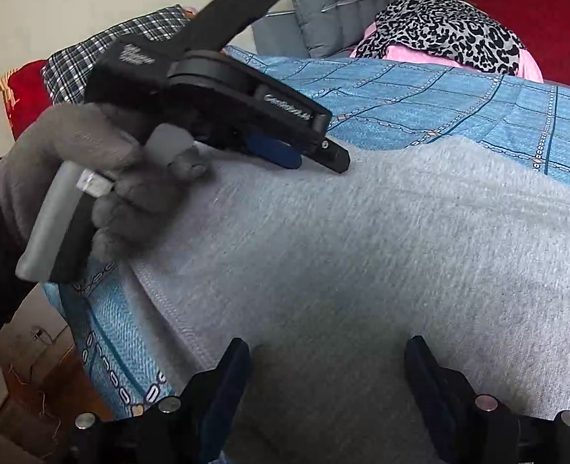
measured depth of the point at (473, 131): 31.6 centimeters
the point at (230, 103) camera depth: 13.3 centimeters
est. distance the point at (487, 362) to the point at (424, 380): 3.5 centimeters
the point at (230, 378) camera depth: 9.1 centimeters
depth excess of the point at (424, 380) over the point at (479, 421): 2.6 centimeters
